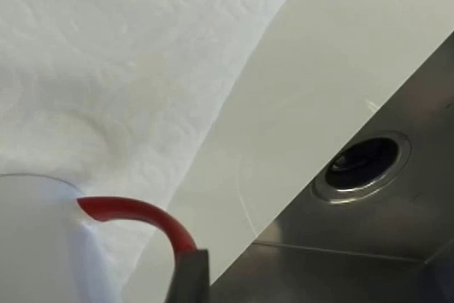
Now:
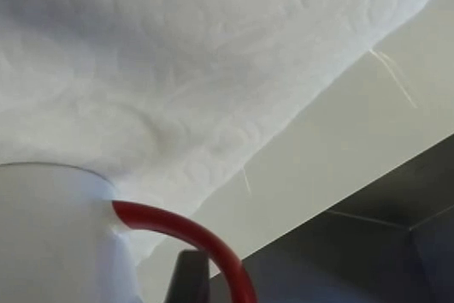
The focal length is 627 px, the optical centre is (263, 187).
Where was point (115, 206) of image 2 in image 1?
[81, 202]
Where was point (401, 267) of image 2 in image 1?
[422, 299]
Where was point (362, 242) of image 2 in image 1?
[378, 279]
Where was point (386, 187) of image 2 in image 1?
[390, 220]
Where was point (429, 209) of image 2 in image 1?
[441, 239]
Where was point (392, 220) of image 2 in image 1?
[406, 255]
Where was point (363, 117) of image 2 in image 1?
[282, 104]
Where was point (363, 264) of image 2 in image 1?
[381, 299]
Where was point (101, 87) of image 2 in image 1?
[45, 94]
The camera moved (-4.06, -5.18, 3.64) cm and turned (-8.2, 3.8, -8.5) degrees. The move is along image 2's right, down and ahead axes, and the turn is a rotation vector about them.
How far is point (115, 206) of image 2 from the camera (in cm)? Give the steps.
Same point in image 1: (81, 202)
Lens distortion: small
Without the rotation = (81, 202) rotated by (8.2, -3.8, 8.5) degrees = (39, 80)
Shift in y = 80 - 206 = -126 px
Pixels from centre = 80 - 187 = -107 px
Depth = (focal length * move down - pixels from centre * move ahead) / shift = (627 * (-5.18) - (-107) * 3.64) / (-126) = (-3247.86 - (-389.48)) / (-126) = -2858.38 / (-126) = 22.7 cm
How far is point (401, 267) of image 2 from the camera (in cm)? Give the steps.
Same point in image 1: (422, 299)
Lens distortion: small
Without the rotation = (422, 299) rotated by (8.2, -3.8, 8.5) degrees = (365, 226)
Shift in y = 226 - 267 = -41 px
Pixels from centre = 226 - 187 = 39 px
Depth = (focal length * move down - pixels from centre * move ahead) / shift = (627 * (-5.18) - 39 * 3.64) / (-41) = (-3247.86 - 141.96) / (-41) = -3389.82 / (-41) = 82.7 cm
